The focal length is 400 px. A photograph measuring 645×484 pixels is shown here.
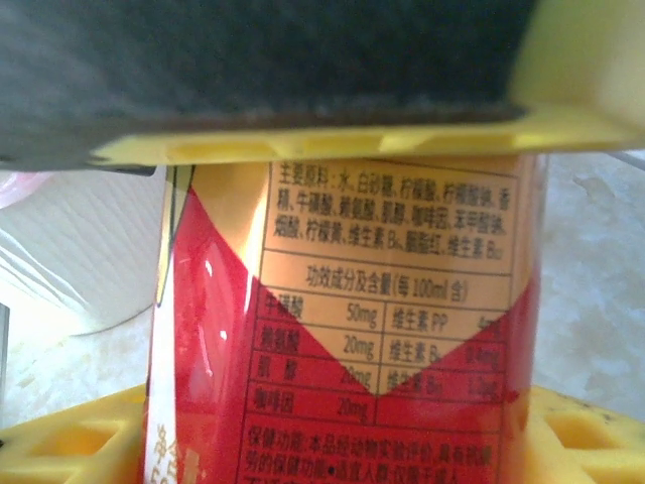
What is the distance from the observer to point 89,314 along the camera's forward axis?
414mm

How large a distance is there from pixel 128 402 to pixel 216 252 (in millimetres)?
42

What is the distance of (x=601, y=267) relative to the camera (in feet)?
1.193

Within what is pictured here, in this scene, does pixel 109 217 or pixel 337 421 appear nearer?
pixel 337 421

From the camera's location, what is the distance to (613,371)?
30.3 cm

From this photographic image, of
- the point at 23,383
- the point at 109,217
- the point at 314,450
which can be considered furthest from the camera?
the point at 23,383

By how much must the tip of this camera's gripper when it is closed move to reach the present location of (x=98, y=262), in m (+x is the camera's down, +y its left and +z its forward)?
(-0.019, 0.222, 0.295)

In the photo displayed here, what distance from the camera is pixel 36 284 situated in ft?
1.209

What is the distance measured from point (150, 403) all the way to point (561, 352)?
34.7cm

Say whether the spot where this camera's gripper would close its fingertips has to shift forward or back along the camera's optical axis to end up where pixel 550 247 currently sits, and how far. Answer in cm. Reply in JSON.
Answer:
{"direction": "forward", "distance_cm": 29.6}

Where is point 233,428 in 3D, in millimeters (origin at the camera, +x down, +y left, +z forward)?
(25, 12, 54)

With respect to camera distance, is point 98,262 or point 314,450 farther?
point 98,262

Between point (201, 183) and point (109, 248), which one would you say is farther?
point (109, 248)

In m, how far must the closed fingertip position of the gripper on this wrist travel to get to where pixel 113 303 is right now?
0.396

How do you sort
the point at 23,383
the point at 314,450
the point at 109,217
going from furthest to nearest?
the point at 23,383 > the point at 109,217 > the point at 314,450

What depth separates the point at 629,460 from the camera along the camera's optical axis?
5.7cm

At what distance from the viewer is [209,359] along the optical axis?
0.056 meters

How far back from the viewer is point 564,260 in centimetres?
37.6

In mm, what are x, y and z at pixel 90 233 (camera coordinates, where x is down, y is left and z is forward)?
(-12, 220, 372)

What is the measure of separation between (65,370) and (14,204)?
191mm

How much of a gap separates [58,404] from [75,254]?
0.149m

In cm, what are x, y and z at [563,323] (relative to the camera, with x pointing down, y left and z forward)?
(6.6, -20.6, 33.6)

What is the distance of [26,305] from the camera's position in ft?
1.271

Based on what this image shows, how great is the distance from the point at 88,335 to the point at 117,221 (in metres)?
0.142

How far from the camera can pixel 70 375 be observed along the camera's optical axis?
403 millimetres

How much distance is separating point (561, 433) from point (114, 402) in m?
0.082

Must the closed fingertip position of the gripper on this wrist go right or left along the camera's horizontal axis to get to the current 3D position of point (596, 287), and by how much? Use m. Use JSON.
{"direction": "right", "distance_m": 0.244}
